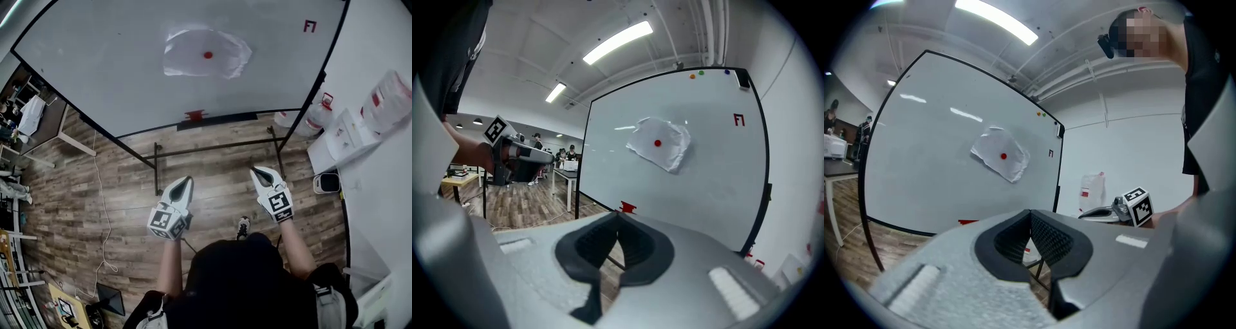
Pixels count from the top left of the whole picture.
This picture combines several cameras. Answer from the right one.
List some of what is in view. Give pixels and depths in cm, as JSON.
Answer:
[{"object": "paper", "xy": [1012, 166], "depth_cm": 53.3}]

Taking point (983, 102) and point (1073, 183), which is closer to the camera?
point (983, 102)

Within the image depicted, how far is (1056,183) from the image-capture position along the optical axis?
79.9 cm

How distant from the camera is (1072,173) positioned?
1.435 metres

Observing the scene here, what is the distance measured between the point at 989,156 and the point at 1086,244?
18.83 inches

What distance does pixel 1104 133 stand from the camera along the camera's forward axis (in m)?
1.184

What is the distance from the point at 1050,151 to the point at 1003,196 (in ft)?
1.568

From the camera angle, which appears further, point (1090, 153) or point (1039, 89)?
point (1039, 89)

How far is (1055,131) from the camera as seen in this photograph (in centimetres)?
80.6

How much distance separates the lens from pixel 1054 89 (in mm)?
1556

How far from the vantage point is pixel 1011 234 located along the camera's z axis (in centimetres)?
6.8

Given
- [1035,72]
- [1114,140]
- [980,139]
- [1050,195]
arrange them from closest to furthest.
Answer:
[980,139] < [1050,195] < [1114,140] < [1035,72]

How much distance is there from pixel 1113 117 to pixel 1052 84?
116.2 centimetres

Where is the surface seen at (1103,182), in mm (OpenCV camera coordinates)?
(943, 248, 1054)

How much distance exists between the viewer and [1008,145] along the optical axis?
1.711ft

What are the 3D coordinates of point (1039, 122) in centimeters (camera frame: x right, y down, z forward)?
(7.1, -29.9, 68.4)

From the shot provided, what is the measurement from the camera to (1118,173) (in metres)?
0.945

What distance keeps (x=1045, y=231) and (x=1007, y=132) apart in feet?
1.711
